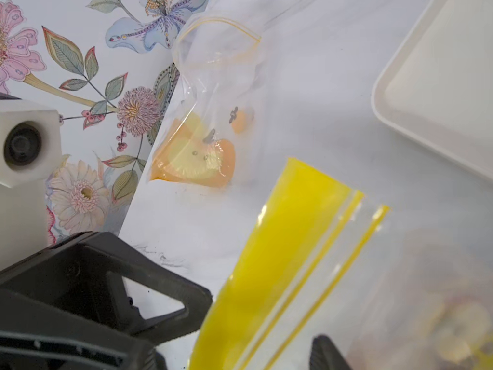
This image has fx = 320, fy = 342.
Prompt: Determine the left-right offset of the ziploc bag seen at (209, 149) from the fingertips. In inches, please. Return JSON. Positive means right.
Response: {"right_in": -0.9}

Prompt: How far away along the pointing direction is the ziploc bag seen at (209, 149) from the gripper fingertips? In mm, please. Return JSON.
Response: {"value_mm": 318}

